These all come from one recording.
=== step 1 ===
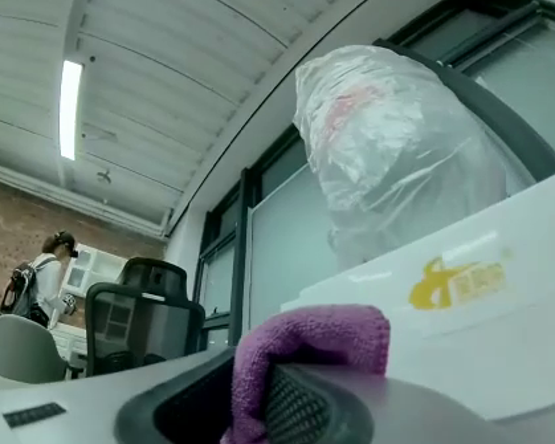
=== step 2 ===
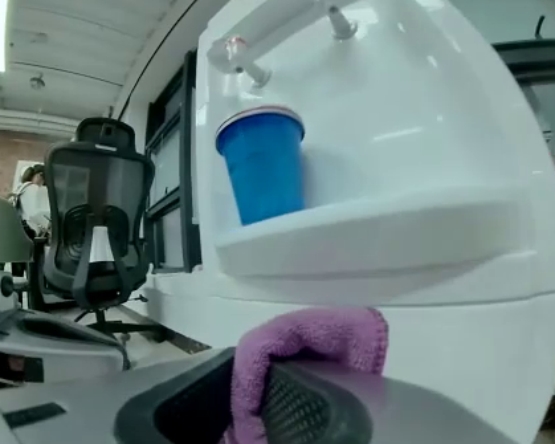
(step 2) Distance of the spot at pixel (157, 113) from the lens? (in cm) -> 213cm
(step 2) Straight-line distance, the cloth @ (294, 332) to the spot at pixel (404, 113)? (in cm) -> 16cm
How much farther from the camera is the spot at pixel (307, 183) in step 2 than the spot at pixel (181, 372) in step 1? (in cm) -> 11cm
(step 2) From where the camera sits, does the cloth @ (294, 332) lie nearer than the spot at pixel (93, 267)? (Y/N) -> Y
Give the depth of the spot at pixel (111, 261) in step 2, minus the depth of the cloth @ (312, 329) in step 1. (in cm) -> 57cm
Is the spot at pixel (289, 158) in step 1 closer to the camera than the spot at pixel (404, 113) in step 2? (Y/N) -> N
